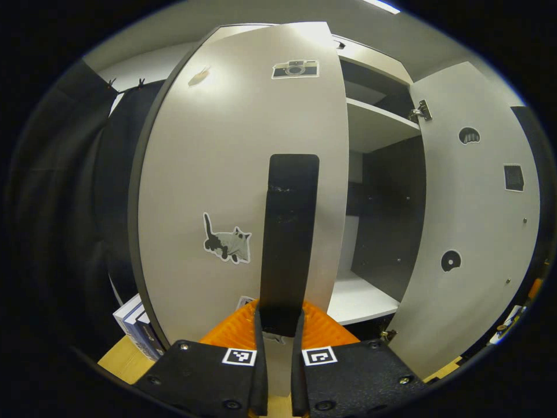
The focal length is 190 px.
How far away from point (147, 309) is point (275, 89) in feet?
0.829

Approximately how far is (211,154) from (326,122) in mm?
88

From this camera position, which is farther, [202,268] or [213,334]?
[202,268]

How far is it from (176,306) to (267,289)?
10.5 centimetres

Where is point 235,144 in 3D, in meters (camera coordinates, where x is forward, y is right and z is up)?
(0.125, -0.031, 0.053)

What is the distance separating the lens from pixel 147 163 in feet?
0.393

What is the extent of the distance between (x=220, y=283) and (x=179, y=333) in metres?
0.100

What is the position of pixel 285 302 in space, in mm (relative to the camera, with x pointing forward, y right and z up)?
(97, 4, -63)

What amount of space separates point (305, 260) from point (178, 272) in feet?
0.343

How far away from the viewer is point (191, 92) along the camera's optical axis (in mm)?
121

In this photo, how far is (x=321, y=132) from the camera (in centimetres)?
11.5

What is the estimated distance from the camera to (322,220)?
0.115m

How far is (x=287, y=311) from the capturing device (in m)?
0.096

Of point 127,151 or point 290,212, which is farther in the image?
point 127,151

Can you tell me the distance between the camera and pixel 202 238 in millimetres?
118

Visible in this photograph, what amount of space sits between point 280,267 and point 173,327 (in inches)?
5.80

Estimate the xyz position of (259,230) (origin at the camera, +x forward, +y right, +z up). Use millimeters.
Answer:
(117, -12, -16)

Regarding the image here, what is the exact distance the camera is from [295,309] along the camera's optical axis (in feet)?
0.314

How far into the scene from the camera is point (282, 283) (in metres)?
0.097

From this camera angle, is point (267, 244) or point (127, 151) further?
point (127, 151)

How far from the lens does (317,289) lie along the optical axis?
0.116m
